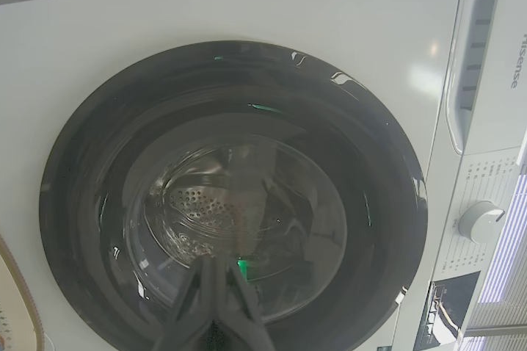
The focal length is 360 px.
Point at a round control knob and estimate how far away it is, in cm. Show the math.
Pixel: (478, 220)
Edges: (471, 240), (491, 202)
Apparent size = √((491 - 471)² + (240 - 202)²) = 43 px
Real size ≈ 5.1 cm
Depth = focal length × real size / apparent size = 360 × 5.1 / 43 = 42.7 cm
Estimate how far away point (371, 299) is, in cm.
45.9
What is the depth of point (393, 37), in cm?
33.8
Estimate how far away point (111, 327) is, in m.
0.500
